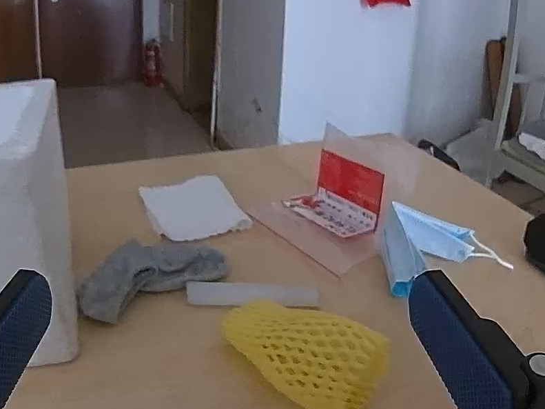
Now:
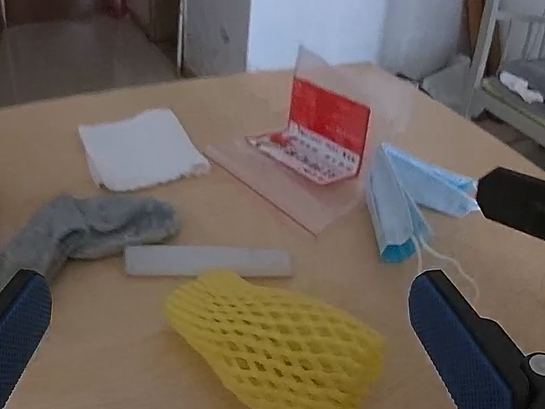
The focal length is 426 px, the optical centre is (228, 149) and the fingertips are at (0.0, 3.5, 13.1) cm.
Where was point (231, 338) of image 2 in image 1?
[272, 341]
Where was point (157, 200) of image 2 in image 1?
[211, 248]
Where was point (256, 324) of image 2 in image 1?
[291, 330]
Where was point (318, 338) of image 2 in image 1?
[338, 338]
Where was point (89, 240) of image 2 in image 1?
[156, 277]
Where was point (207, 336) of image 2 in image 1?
[253, 342]
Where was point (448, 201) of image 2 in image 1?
[449, 249]
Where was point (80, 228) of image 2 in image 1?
[150, 267]
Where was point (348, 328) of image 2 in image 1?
[361, 331]
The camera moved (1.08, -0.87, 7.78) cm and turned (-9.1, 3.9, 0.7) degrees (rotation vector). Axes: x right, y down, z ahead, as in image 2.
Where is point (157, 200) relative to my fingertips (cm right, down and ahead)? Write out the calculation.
Same point in image 1: (211, 248)
Lens distortion: small
Without the rotation = (211, 248) rotated by (9.1, -3.9, -0.7) degrees = (183, 179)
Shift in x = 183 - 157 = 26 px
Pixels from centre = 183 - 228 = -45 px
Depth = (focal length · move right - pixels from centre · move ahead) / shift = (426 · 1.08 - (-45) · 7.78) / 26 = (460.08 - (-350.1)) / 26 = 810.18 / 26 = 31.2 cm
Right of the camera = (x - centre x) · depth / focal length = (157 - 228) · 31.2 / 426 = -5.2 cm
Down from the camera = (y - centre y) · depth / focal length = (200 - 149) · 31.2 / 426 = 3.7 cm
Offset = (right, down, depth) - fingertips = (-5.2, 3.7, 31.2) - (0.0, 3.5, 13.1) = (-5.2, 0.2, 18.1) cm
Between the fingers? no
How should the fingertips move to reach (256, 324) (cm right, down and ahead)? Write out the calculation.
Same point in image 1: (291, 330)
Lens distortion: too large to triangulate
Depth by eye ≈ 18.3 cm
Right of the camera ≈ 1.3 cm
Down from the camera ≈ 8.0 cm
Offset = (right, down, depth) - fingertips = (1.3, 8.0, 18.3) - (0.0, 3.5, 13.1) = (1.3, 4.5, 5.2) cm
Between the fingers? no
